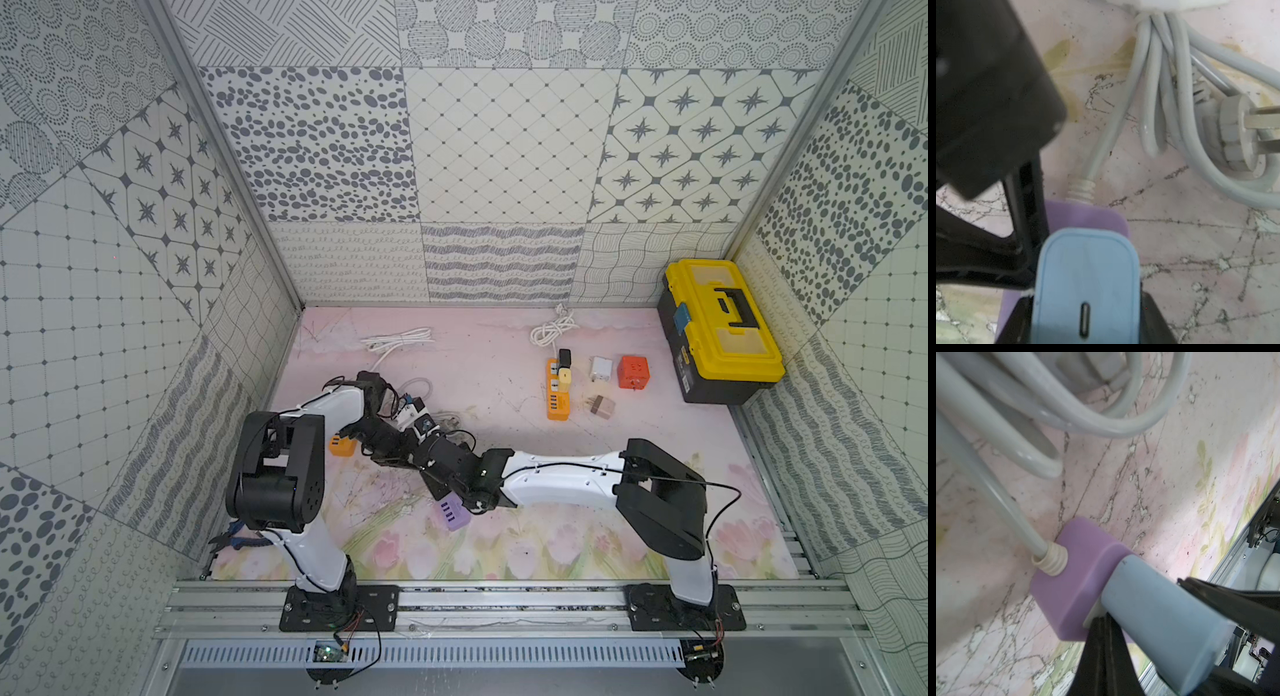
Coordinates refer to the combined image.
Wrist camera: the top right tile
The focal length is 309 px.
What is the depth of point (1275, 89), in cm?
17.8
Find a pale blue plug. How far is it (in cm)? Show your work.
Location: (1083, 309)
Opposite edges: (1032, 321), (1138, 324)
Span in pixels = sqrt((1138 - 1032)**2 + (324 - 321)**2) = 106 px
Actual span ~ 2.8 cm
Depth = focal length * actual span / span in pixels = 309 * 2.8 / 106 = 8.2 cm
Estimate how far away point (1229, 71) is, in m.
0.181
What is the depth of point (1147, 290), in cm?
15.1
